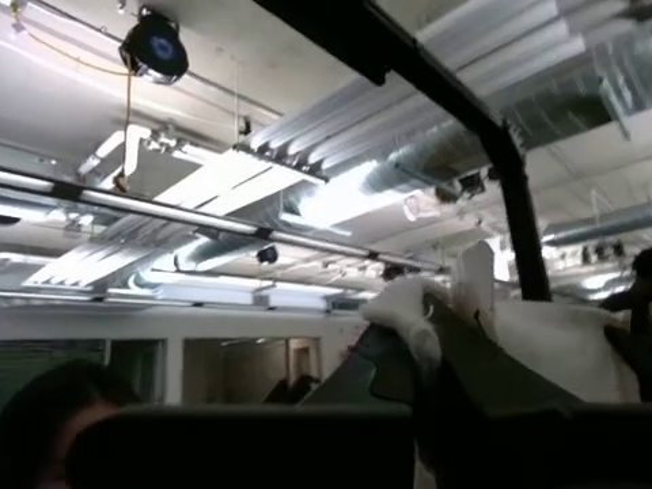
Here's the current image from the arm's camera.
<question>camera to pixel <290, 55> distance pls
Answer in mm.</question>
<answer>2614 mm</answer>
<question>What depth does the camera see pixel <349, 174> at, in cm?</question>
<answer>325.5 cm</answer>
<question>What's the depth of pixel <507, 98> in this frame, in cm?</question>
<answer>249.6 cm</answer>
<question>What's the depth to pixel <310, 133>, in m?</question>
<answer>2.770 m</answer>
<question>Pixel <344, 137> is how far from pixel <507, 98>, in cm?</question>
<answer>101.8 cm</answer>
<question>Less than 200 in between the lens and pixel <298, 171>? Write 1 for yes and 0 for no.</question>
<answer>1</answer>
